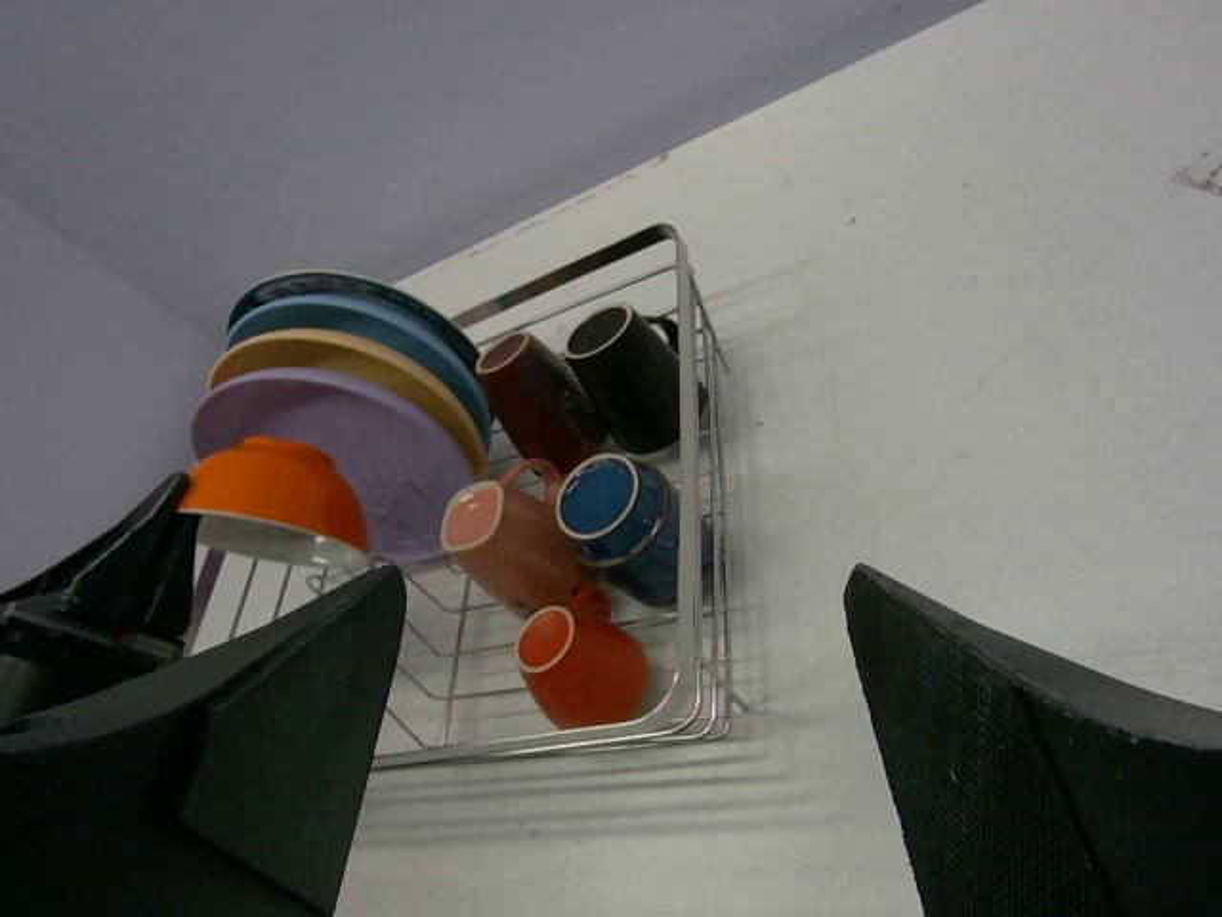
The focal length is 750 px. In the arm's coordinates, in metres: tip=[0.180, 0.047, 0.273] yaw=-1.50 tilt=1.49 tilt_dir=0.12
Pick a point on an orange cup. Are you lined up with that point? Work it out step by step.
Orange cup: at (583, 667)
Spot straight below the gripper: (933, 794)
Offset right in the image ≈ -0.142 m
Offset up in the image ≈ 0.063 m
Image right, in the arm's axes = (cos(yaw), sin(yaw)) = (cos(-1.50), sin(-1.50)) = (0.071, -0.997)
Image up, in the arm's axes = (-sin(yaw), cos(yaw)) = (0.997, 0.071)
Move = offset right × image right + offset up × image up = -0.142 × (0.071, -0.997) + 0.063 × (0.997, 0.071) = (0.053, 0.146) m
Goal = tip + move = (0.180, 0.047) + (0.053, 0.146) = (0.233, 0.193) m
Length of the move = √(0.053² + 0.146²) = 0.155 m
Lined up (within 0.02 m)? 0.155 ≥ 0.02, so no
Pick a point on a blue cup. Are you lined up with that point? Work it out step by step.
Blue cup: at (617, 507)
Spot straight below the gripper: (933, 794)
Offset right in the image ≈ -0.101 m
Offset up in the image ≈ 0.128 m
Image right, in the arm's axes = (cos(yaw), sin(yaw)) = (cos(-1.50), sin(-1.50)) = (0.071, -0.997)
Image up, in the arm's axes = (-sin(yaw), cos(yaw)) = (0.997, 0.071)
Move = offset right × image right + offset up × image up = -0.101 × (0.071, -0.997) + 0.128 × (0.997, 0.071) = (0.120, 0.110) m
Goal = tip + move = (0.180, 0.047) + (0.120, 0.110) = (0.300, 0.157) m
Length of the move = √(0.120² + 0.110²) = 0.163 m
Lined up (within 0.02 m)? 0.163 ≥ 0.02, so no
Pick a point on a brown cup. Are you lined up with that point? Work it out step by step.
Brown cup: at (537, 396)
Spot straight below the gripper: (933, 794)
Offset right in the image ≈ -0.170 m
Offset up in the image ≈ 0.241 m
Image right, in the arm's axes = (cos(yaw), sin(yaw)) = (cos(-1.50), sin(-1.50)) = (0.071, -0.997)
Image up, in the arm's axes = (-sin(yaw), cos(yaw)) = (0.997, 0.071)
Move = offset right × image right + offset up × image up = -0.170 × (0.071, -0.997) + 0.241 × (0.997, 0.071) = (0.228, 0.187) m
Goal = tip + move = (0.180, 0.047) + (0.228, 0.187) = (0.408, 0.234) m
Length of the move = √(0.228² + 0.187²) = 0.295 m
Lined up (within 0.02 m)? 0.295 ≥ 0.02, so no
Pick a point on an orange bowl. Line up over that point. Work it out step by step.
Orange bowl: at (270, 497)
Spot straight below the gripper: (933, 794)
Offset right in the image ≈ -0.265 m
Offset up in the image ≈ 0.142 m
Image right, in the arm's axes = (cos(yaw), sin(yaw)) = (cos(-1.50), sin(-1.50)) = (0.071, -0.997)
Image up, in the arm's axes = (-sin(yaw), cos(yaw)) = (0.997, 0.071)
Move = offset right × image right + offset up × image up = -0.265 × (0.071, -0.997) + 0.142 × (0.997, 0.071) = (0.123, 0.274) m
Goal = tip + move = (0.180, 0.047) + (0.123, 0.274) = (0.303, 0.321) m
Length of the move = √(0.123² + 0.274²) = 0.300 m
Lined up before moving (within 0.02 m)? 0.300 ≥ 0.02, so no
